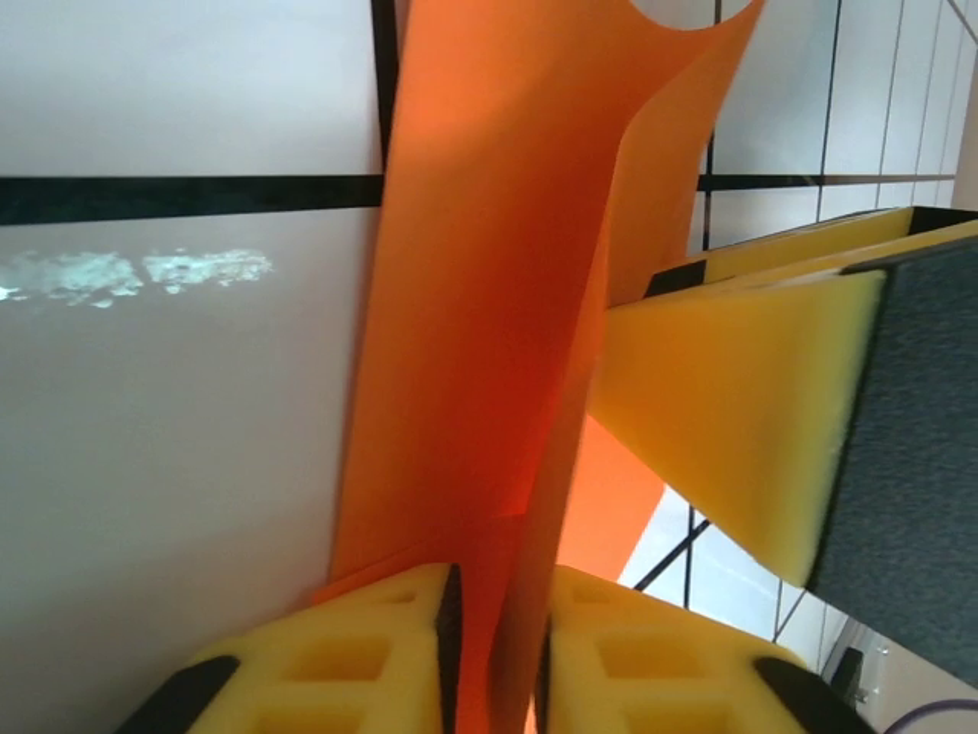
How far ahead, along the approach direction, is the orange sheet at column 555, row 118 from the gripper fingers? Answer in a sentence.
The along-axis distance from the fingertips to the orange sheet at column 555, row 118 works out to 1.5in.
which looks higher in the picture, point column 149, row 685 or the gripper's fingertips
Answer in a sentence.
The gripper's fingertips are higher in the picture.
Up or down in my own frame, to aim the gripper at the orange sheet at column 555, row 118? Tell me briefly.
Shift up.
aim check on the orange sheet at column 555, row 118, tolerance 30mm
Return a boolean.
false
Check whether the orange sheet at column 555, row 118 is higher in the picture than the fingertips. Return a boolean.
True.
